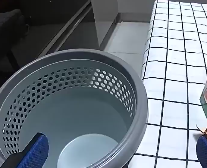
Which of the grey perforated bin seen at column 68, row 117 and pixel column 184, row 146 is at the front, depth-wise?
pixel column 184, row 146
Tell which is farther away: pixel column 89, row 156 or pixel column 194, row 85.
pixel column 89, row 156
In terms of depth, which comes first from the camera: pixel column 91, row 98 or pixel column 119, row 90?
pixel column 119, row 90
How far does the camera sit from pixel column 143, row 15 (centimetres)?
131.4
How far is pixel column 99, row 132 from where the picture was taken (centimetres)?
48.4
The grey perforated bin seen at column 68, row 117 from pixel column 194, row 85, distance (centimetres)?
30.5
What is the direct line distance between pixel column 143, row 15 and pixel column 91, row 98 (centimetres)?
109.9
